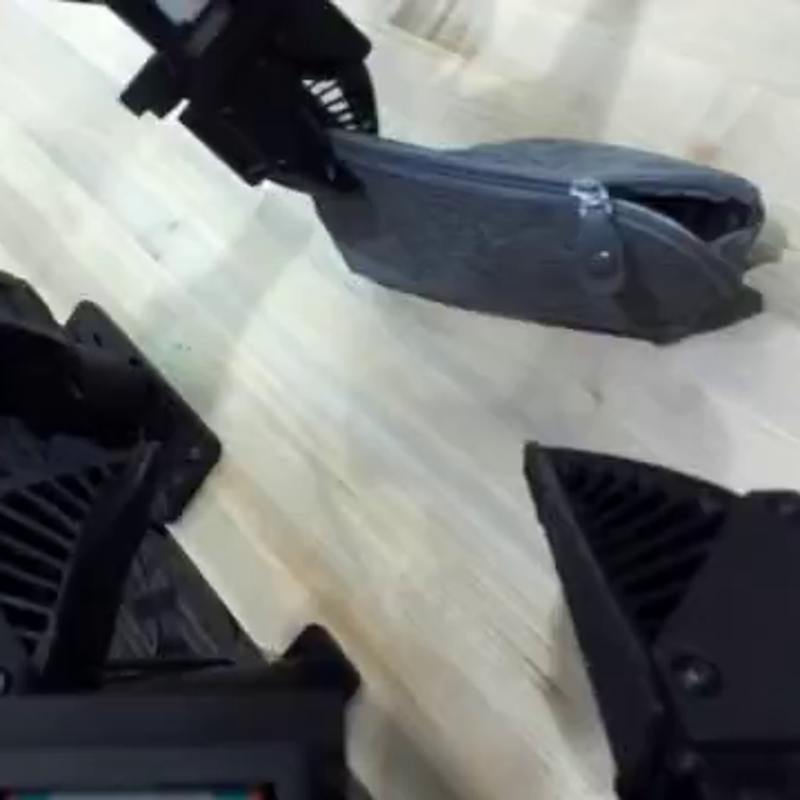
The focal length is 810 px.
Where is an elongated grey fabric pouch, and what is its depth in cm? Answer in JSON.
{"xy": [578, 234], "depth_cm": 34.6}
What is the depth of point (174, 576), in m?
1.72
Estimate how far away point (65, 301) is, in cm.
67.3
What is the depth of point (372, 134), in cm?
41.1
